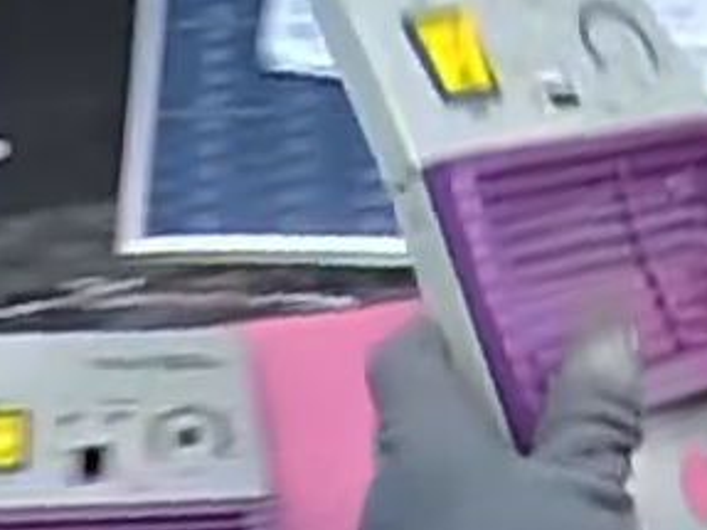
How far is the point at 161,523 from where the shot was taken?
71.2cm

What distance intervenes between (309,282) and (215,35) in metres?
0.156

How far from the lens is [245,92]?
86.3 centimetres

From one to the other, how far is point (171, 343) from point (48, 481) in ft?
0.298

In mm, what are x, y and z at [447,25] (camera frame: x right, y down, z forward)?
(29, -73, 525)

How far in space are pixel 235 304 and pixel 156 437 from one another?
0.090 metres

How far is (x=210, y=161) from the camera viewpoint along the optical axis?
2.783 feet

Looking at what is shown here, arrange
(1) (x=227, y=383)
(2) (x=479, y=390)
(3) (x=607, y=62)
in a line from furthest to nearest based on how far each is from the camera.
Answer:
(1) (x=227, y=383), (3) (x=607, y=62), (2) (x=479, y=390)

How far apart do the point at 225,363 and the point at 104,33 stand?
302 mm

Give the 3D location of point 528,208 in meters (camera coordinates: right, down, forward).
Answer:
(0.052, -0.017, 0.501)

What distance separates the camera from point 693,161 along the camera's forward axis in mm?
552

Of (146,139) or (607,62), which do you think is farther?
(146,139)

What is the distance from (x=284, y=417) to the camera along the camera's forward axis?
75.1cm

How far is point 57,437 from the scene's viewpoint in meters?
0.738

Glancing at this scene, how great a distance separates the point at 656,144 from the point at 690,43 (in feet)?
1.156

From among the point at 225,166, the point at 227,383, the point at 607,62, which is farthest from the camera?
the point at 225,166

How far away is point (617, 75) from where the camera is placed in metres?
0.558

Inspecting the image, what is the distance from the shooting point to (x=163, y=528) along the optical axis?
0.711m

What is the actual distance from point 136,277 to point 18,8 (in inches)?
9.08

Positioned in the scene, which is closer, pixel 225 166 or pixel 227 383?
pixel 227 383

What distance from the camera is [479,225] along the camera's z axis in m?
0.485

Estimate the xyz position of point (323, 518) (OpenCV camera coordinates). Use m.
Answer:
(-0.013, 0.108, 0.711)

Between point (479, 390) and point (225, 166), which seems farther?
point (225, 166)
